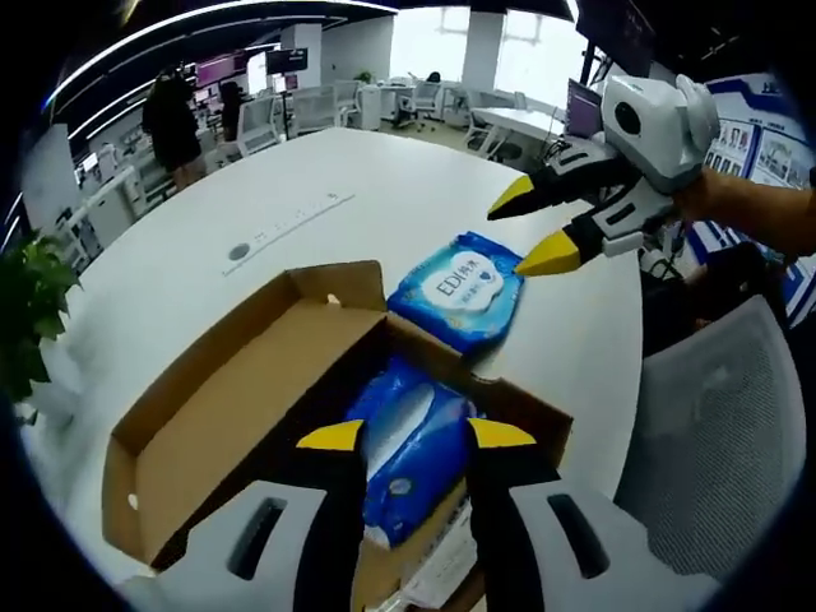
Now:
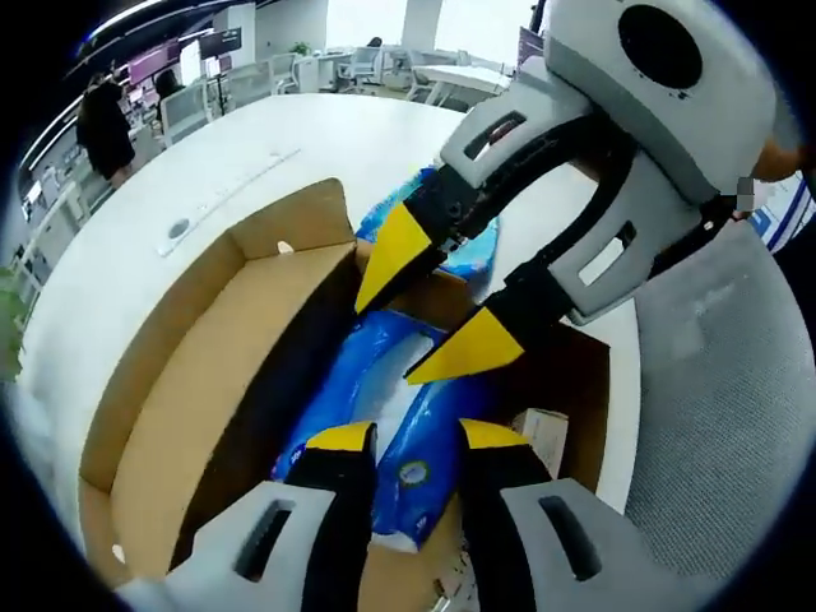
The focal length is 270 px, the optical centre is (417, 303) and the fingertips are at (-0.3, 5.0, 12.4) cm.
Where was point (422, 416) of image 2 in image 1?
[414, 446]
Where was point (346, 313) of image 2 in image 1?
[374, 365]
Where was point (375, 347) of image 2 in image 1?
[391, 391]
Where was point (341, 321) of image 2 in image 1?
[369, 368]
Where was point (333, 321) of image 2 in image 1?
[363, 367]
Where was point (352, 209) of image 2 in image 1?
[387, 284]
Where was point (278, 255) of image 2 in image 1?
[327, 303]
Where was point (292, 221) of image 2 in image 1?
[340, 283]
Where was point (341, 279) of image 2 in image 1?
[373, 339]
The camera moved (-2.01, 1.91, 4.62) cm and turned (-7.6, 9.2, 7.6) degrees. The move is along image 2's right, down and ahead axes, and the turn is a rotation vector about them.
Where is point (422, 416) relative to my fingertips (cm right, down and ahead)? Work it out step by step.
Same point in image 1: (414, 446)
Lens distortion: small
Corrected for the turn = (414, 446) rotated by (7.6, -9.2, -7.6) degrees = (388, 406)
Disparity in x = 388 - 422 = -34 px
Pixels from centre = 388 - 417 = -29 px
Depth = (focal length · move right - pixels from centre · move ahead) / disparity = (270 · (-2.01) - (-29) · 4.62) / (-34) = (-542.7 - (-133.98)) / (-34) = -408.72 / (-34) = 12.0 cm
Right of the camera ≈ 0.2 cm
Down from the camera ≈ 5.3 cm
From the fingertips = (right, down, depth) - fingertips = (0.2, 5.3, 12.0) - (-0.3, 5.0, 12.4) = (0.5, 0.3, -0.4) cm
Would closing now pinch that exact spot? yes
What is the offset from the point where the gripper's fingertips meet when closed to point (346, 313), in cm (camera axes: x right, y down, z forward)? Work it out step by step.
Same point in image 1: (374, 365)
Lens distortion: too large to triangulate
Depth ≈ 14.8 cm
Right of the camera = (x - centre x) · depth / focal length = (346 - 417) · 14.8 / 270 = -3.9 cm
Down from the camera = (y - centre y) · depth / focal length = (313 - 303) · 14.8 / 270 = 0.5 cm
From the fingertips = (right, down, depth) - fingertips = (-3.9, 0.5, 14.8) - (-0.3, 5.0, 12.4) = (-3.6, -4.5, 2.4) cm
Would closing now pinch that exact spot? no
